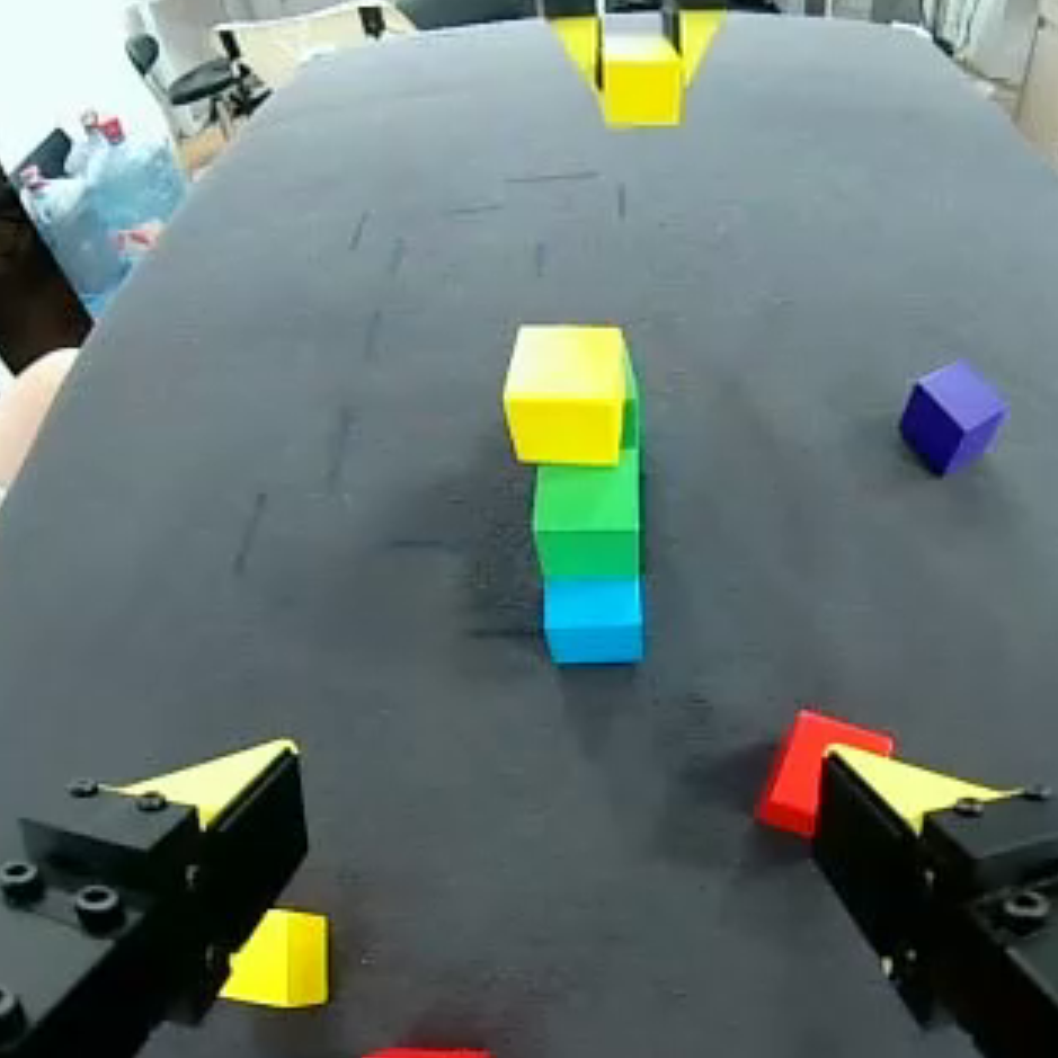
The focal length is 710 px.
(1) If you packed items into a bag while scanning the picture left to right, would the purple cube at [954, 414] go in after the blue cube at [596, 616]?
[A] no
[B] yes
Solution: B
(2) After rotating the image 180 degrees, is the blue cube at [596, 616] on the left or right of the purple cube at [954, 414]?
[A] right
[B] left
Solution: A
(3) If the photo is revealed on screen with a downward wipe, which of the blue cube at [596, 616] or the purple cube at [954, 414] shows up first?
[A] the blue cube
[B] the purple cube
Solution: B
